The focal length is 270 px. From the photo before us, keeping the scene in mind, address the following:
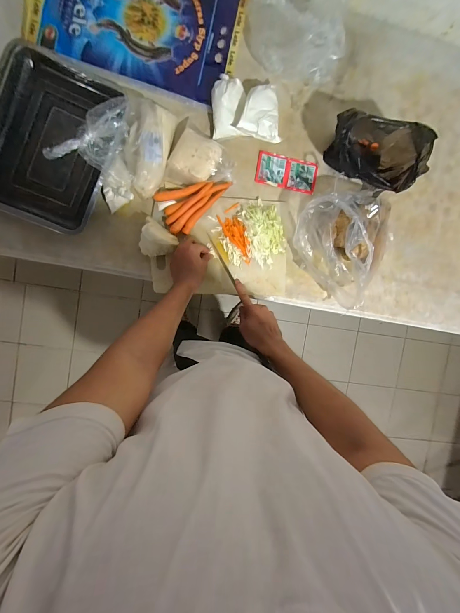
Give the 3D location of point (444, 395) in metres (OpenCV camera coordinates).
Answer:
(1.229, 0.505, 1.547)

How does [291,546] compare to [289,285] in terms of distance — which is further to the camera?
[289,285]

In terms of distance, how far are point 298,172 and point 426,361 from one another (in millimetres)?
1406

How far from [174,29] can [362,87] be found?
1.552ft

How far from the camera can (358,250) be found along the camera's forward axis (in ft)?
2.084

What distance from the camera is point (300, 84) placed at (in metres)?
0.631

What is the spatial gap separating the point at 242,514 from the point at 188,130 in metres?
0.682

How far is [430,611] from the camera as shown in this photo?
0.159 metres

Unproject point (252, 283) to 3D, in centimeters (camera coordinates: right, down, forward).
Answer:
(5.7, -6.0, 67.8)

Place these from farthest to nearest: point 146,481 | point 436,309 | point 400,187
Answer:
point 436,309 > point 400,187 > point 146,481

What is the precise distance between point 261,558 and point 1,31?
947mm

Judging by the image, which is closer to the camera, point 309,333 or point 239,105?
point 239,105

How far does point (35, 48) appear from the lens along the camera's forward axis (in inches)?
20.80

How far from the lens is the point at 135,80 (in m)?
0.591

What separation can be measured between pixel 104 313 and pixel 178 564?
129.2 cm

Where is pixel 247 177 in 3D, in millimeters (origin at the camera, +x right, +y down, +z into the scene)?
(44, -327, 666)

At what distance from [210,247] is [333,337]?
1049 millimetres

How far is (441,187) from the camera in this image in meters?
0.703

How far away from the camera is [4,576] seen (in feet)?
0.479

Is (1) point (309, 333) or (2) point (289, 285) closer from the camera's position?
(2) point (289, 285)

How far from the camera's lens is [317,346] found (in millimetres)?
1452

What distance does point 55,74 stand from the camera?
22.19 inches

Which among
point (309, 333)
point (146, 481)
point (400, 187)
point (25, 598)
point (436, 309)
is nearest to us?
point (25, 598)
